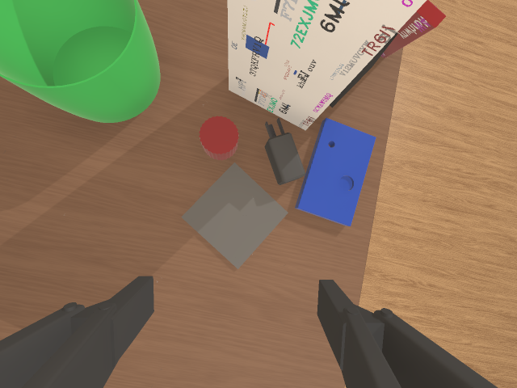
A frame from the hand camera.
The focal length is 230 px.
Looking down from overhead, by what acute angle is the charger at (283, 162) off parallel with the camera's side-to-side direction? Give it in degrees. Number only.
70
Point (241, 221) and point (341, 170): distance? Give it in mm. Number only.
116
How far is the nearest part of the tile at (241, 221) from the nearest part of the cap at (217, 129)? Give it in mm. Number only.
7
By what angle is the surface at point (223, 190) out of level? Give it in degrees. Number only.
0
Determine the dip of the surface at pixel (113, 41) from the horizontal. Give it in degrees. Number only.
0
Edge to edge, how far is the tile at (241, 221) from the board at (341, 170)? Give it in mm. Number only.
9
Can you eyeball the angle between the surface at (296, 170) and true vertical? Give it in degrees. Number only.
90
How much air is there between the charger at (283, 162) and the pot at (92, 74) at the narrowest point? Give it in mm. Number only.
109
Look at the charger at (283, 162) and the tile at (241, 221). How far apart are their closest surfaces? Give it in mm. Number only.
14
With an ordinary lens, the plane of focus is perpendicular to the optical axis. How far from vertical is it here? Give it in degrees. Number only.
82
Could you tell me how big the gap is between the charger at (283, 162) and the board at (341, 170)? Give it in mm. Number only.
6
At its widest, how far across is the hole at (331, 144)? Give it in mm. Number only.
7
